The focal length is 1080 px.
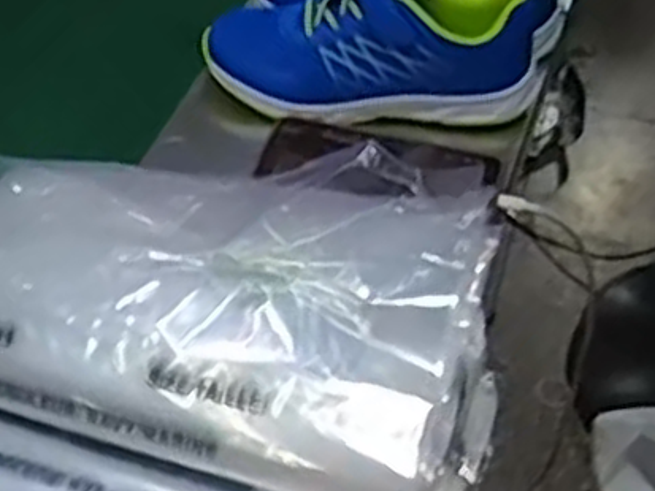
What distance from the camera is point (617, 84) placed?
1823 millimetres

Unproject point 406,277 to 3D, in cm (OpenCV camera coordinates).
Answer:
(3.6, 1.5, 50.7)

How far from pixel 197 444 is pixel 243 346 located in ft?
0.16

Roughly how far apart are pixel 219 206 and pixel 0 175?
0.13 metres

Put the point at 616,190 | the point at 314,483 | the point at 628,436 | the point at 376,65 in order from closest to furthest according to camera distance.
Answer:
the point at 314,483
the point at 376,65
the point at 628,436
the point at 616,190

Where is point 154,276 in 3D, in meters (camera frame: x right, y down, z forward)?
(-0.083, 0.015, 0.517)

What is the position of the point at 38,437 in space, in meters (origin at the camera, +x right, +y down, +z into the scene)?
(-0.140, 0.094, 0.513)

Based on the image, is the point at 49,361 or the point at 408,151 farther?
the point at 408,151

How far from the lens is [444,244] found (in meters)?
0.53

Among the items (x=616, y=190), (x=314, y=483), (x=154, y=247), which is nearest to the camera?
(x=314, y=483)

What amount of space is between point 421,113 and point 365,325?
28.5cm

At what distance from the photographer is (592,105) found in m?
1.78

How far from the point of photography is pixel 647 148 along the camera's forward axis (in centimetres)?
170.5

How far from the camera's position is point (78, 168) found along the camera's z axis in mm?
601

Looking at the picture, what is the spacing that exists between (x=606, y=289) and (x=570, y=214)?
175 mm

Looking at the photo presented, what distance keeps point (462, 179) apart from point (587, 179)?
113.6 cm

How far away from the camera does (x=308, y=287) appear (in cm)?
51.6

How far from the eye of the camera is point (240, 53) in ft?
2.52

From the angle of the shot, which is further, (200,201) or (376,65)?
(376,65)

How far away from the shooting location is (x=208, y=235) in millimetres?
541

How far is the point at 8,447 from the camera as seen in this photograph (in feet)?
1.69

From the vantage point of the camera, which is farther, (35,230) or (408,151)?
(408,151)

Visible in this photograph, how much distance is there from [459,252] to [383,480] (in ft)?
0.38
